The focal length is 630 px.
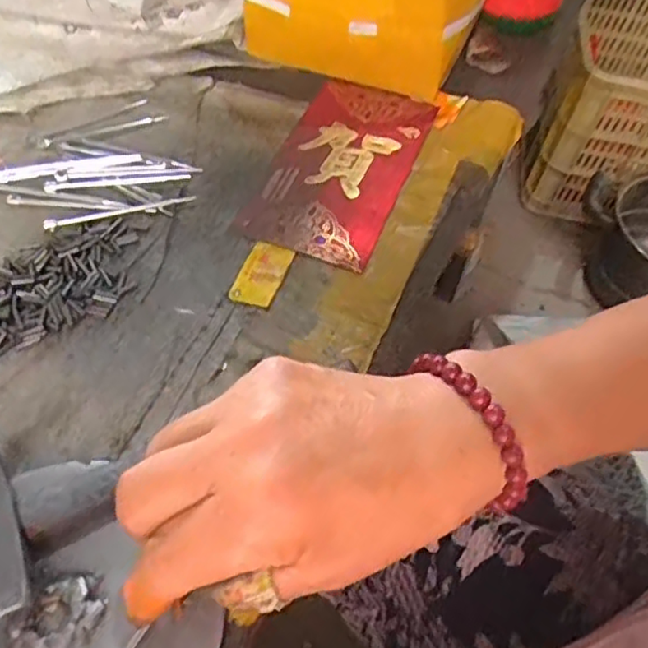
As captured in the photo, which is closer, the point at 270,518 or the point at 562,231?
the point at 270,518

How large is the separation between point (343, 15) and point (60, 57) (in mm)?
214

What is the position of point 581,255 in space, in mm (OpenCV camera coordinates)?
(498, -133, 1226)

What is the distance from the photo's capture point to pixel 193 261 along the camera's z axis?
0.37m

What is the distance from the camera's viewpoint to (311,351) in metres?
0.34

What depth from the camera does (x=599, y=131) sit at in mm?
1101

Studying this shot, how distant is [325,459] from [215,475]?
3.6 centimetres

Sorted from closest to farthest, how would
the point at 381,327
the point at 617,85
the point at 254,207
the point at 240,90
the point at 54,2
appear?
the point at 381,327 < the point at 254,207 < the point at 240,90 < the point at 54,2 < the point at 617,85

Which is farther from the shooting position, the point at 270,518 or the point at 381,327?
the point at 381,327

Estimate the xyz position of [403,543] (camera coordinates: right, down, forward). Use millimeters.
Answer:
(28, 78, 225)

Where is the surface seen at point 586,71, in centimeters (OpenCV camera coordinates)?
(44.4, -42.6, 107.2)

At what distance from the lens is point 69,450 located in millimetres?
299

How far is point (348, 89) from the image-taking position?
473mm

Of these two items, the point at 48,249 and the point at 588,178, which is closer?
the point at 48,249

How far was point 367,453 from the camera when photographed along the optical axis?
213 millimetres

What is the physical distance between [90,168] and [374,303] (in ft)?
0.69

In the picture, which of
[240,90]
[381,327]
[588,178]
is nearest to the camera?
[381,327]

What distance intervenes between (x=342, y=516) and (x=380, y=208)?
237mm

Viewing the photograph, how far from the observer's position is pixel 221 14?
1.677 ft

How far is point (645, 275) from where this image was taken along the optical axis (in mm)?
1020

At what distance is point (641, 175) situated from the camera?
3.718ft

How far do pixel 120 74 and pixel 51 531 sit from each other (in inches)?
13.57

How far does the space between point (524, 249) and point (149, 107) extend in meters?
0.94
